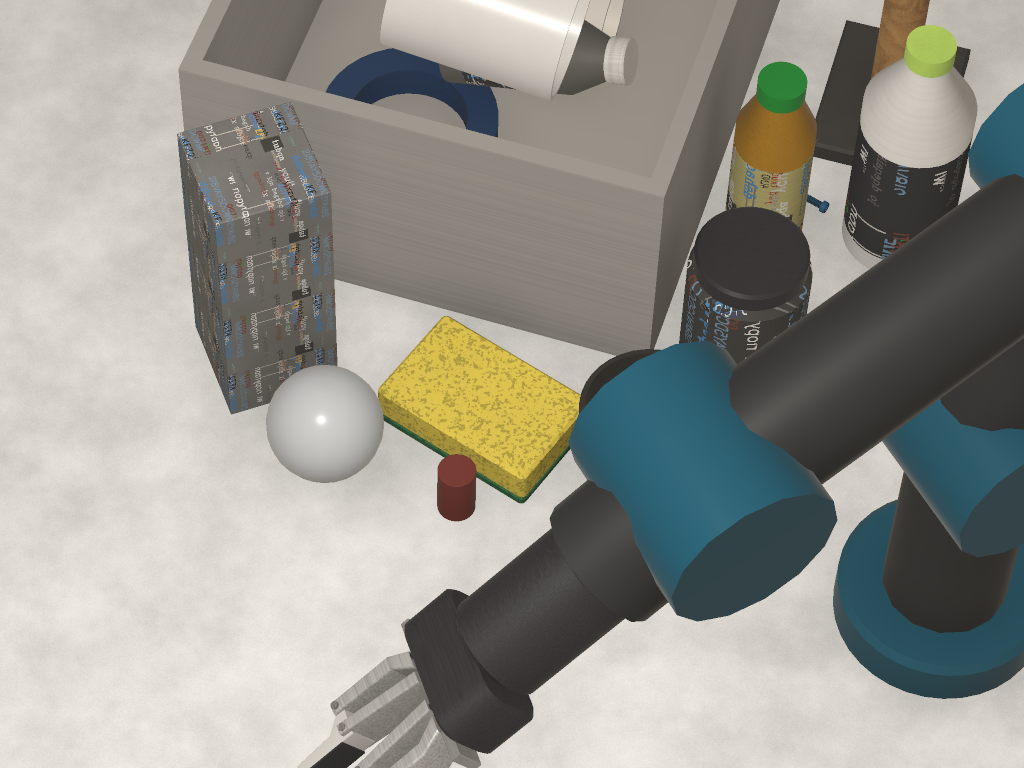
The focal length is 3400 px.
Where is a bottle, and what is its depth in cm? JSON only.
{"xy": [774, 145], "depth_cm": 207.1}
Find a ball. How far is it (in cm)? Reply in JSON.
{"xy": [324, 423], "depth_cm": 200.2}
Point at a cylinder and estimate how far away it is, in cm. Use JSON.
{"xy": [456, 487], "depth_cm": 201.0}
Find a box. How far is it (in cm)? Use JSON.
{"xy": [258, 251], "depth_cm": 195.7}
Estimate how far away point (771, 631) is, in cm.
200.3
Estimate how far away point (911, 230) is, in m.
2.112
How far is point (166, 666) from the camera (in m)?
1.981
